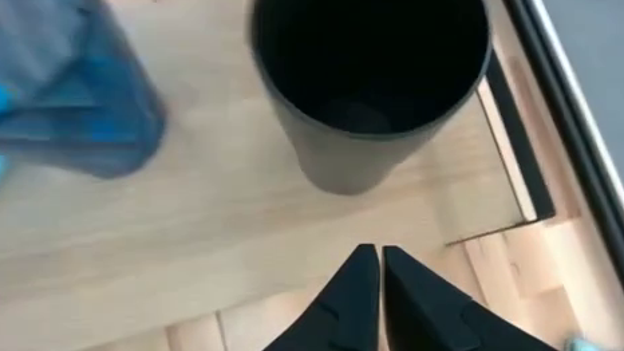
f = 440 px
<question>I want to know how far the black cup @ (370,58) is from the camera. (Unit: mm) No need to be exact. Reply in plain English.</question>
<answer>The scene depth at the black cup @ (370,58) is 207 millimeters.</answer>
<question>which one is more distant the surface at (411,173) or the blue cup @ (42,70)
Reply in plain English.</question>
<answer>Of the surface at (411,173) and the blue cup @ (42,70), the one farther from the camera is the surface at (411,173).</answer>
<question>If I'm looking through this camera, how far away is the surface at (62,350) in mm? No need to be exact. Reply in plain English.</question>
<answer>The surface at (62,350) sits 238 millimeters from the camera.</answer>
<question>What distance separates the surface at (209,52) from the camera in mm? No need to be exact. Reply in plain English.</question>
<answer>The surface at (209,52) lies at roughly 278 millimeters from the camera.</answer>
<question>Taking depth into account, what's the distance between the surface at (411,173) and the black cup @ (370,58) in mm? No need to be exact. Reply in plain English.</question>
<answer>A string stretched from the surface at (411,173) to the black cup @ (370,58) would measure 81 millimeters.</answer>
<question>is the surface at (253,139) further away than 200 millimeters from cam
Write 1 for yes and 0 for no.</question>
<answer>1</answer>
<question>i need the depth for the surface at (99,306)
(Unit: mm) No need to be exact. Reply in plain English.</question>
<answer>The scene depth at the surface at (99,306) is 243 millimeters.</answer>
